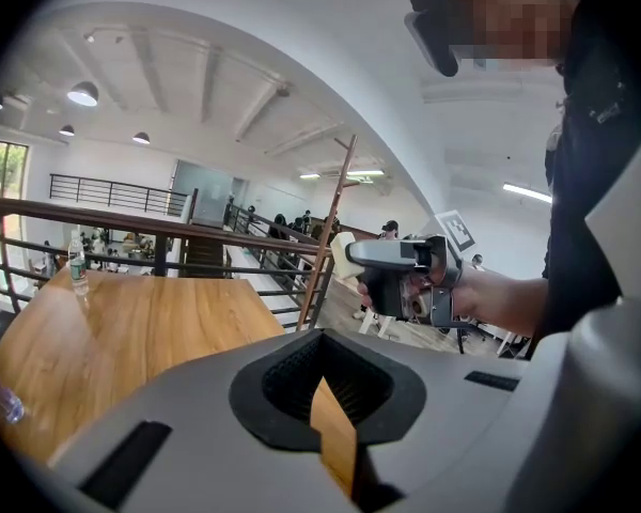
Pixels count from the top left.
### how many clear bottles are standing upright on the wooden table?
there's one bottle standing on the table.

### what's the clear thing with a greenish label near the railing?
a plastic bottle

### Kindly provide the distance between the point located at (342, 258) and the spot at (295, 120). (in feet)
About 13.9 feet

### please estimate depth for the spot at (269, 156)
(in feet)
About 15.9 feet

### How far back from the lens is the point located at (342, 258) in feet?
About 0.7 feet

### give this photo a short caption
wooden table by a railing indoors

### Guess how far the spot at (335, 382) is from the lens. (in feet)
About 0.3 feet

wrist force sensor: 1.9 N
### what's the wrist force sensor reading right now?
the wrist force sensor reads 1.9 N.

